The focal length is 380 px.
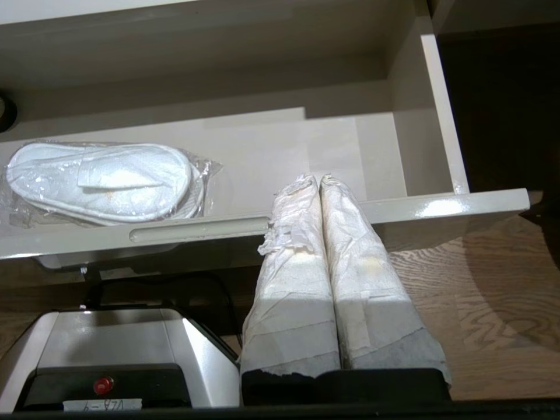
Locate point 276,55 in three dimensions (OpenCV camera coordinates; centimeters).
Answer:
(-0.5, -21.8, 53.4)

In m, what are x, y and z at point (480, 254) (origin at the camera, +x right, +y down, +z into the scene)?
(0.485, 0.107, 0.901)

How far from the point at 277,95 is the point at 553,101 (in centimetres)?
85.2

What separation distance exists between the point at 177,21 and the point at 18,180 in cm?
31.0

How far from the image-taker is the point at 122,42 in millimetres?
497

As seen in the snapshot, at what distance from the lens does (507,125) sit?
967 millimetres

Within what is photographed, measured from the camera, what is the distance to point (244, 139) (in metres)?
0.528

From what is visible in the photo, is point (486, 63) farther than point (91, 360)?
Yes

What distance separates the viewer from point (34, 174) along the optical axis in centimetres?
51.7

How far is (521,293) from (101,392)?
0.904 meters

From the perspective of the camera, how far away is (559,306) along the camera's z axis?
87.2cm

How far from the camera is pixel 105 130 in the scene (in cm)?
55.1

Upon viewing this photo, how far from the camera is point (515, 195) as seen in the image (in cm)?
29.9

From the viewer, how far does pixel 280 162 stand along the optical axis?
0.510 metres

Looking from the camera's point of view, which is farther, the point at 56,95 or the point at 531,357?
the point at 531,357

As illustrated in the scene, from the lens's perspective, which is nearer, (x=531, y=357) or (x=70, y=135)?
(x=70, y=135)

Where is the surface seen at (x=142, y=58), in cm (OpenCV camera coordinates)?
(-19.1, -21.2, 52.8)

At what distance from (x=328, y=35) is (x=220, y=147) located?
0.677 ft

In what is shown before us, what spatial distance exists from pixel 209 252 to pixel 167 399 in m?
0.364

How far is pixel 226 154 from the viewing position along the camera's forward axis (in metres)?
0.525

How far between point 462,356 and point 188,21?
2.829 feet
